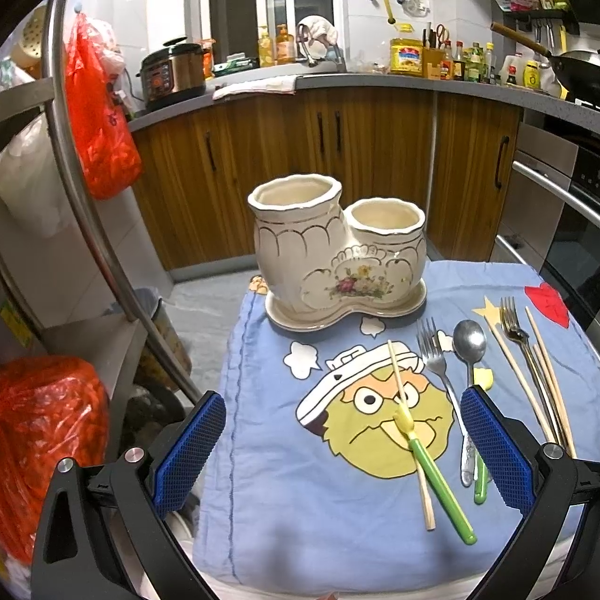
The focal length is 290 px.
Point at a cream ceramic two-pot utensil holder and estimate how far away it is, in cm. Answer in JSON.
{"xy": [328, 262], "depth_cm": 25.6}
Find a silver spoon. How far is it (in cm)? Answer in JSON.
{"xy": [469, 340], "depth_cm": 29.1}
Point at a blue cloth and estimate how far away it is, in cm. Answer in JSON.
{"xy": [292, 517], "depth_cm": 18.3}
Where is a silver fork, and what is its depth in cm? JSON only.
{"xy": [433, 356], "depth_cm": 29.6}
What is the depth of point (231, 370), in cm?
28.3
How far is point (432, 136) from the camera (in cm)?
95.6
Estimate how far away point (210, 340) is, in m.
0.991
